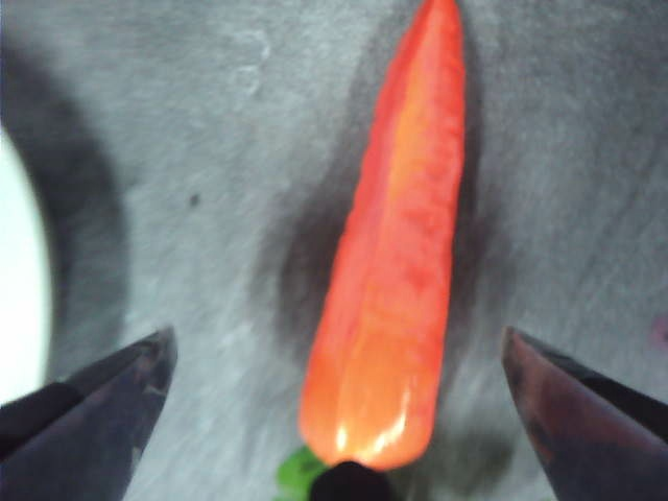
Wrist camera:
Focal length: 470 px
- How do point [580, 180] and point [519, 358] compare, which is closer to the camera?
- Point [519, 358].
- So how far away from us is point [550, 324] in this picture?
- Roughly 15.3 cm.
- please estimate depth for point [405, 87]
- Roughly 14.0 cm.
